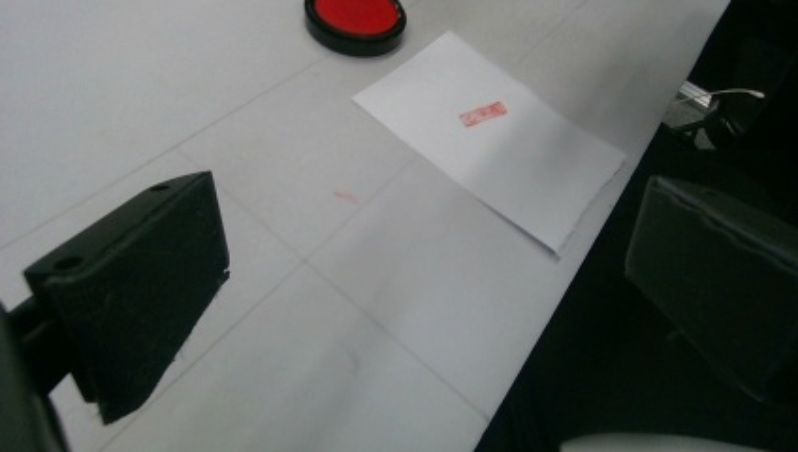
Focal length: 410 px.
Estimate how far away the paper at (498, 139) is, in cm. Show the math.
True size ≈ 14.9 cm
Edge pixels: (398, 68), (588, 203)
Size in the image = √((588 - 398)² + (203 - 68)²) = 233 px
Distance from the camera = focal length · true size / size in the image = 410 · 14.9 / 233 = 26.2 cm
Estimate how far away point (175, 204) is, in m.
0.069
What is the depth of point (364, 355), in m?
0.176
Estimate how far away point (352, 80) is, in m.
0.258
